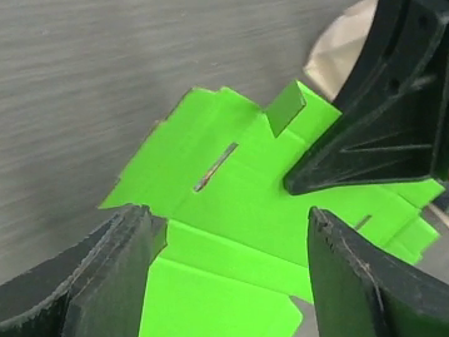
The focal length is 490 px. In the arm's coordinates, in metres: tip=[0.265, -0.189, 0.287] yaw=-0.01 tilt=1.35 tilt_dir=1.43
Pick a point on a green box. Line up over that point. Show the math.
Green box: pixel (250, 231)
Going straight down, the gripper lands at: (43, 319)
Offset right in the image ≈ 0.079 m
Offset up in the image ≈ 0.036 m
Image right, in the arm's axes = (cos(yaw), sin(yaw)) = (cos(-0.01), sin(-0.01)) = (1.000, -0.010)
Image up, in the arm's axes = (-sin(yaw), cos(yaw)) = (0.010, 1.000)
Move = offset right * image right + offset up * image up = 0.079 * (1.000, -0.010) + 0.036 * (0.010, 1.000) = (0.079, 0.035) m
Goal = tip + move = (0.265, -0.189) + (0.079, 0.035) = (0.344, -0.154) m
Length of the move = sqrt(0.079^2 + 0.035^2) = 0.086 m
Lined up before the move (within 0.02 m)? 0.086 >= 0.02, so no
